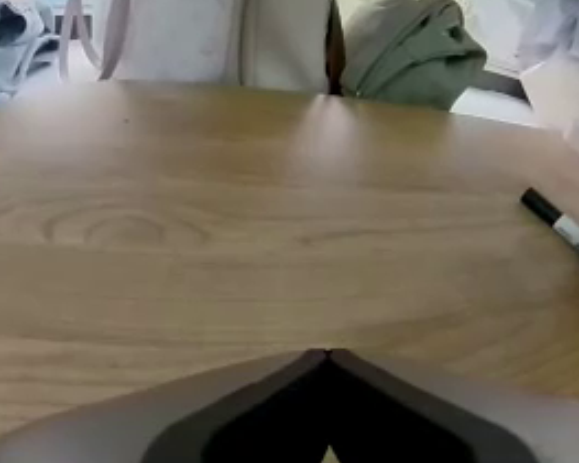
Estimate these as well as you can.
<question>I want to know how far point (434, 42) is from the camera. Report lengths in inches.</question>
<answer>12.4 inches.</answer>
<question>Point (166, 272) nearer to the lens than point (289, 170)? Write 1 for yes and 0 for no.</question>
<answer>1</answer>
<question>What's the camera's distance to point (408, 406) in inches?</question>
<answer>2.9 inches.</answer>
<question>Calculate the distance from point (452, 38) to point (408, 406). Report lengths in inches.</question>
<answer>15.7 inches.</answer>
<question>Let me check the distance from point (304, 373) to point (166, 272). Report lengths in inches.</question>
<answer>3.9 inches.</answer>
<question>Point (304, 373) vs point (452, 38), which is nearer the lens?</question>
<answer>Point (304, 373).</answer>
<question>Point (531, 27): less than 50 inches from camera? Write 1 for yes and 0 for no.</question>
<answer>1</answer>
